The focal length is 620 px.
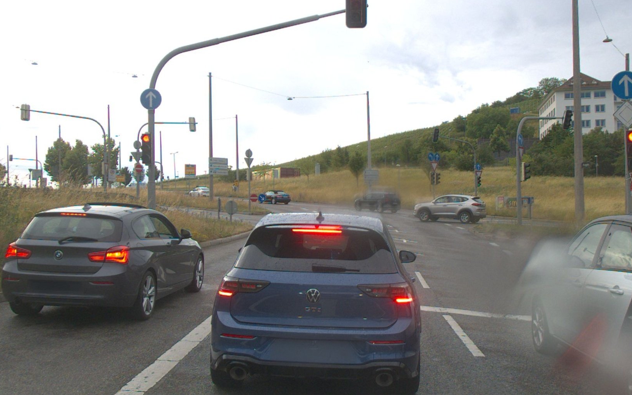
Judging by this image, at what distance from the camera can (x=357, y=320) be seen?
4.64 metres

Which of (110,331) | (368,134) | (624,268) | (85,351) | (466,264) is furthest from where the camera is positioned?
(368,134)

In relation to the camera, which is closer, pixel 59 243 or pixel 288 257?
pixel 288 257

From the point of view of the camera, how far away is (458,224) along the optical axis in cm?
3464

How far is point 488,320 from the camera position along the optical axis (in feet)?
29.1

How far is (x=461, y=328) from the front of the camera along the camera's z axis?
26.8 feet

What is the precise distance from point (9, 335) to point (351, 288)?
15.0ft

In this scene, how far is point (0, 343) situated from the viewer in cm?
676

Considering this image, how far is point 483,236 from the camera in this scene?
27.0m

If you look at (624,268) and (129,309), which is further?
(129,309)

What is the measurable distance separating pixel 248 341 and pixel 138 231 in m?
3.86

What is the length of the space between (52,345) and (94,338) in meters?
0.45

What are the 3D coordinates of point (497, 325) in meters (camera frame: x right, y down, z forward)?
(2.49, 1.67, 8.47)

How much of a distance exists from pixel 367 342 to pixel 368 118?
2532 inches

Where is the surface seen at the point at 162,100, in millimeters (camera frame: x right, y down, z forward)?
(-4374, -2630, 17915)

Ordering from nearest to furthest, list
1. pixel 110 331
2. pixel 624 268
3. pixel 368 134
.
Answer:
pixel 624 268
pixel 110 331
pixel 368 134

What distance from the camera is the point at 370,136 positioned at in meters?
67.9

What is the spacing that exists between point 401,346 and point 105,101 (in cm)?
1511

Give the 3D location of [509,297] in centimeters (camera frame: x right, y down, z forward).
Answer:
(351, 174, 1129)

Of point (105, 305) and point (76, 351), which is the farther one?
point (105, 305)

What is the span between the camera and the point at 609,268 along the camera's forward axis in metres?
5.56

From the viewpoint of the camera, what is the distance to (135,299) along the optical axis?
763 centimetres

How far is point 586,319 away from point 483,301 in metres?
5.06
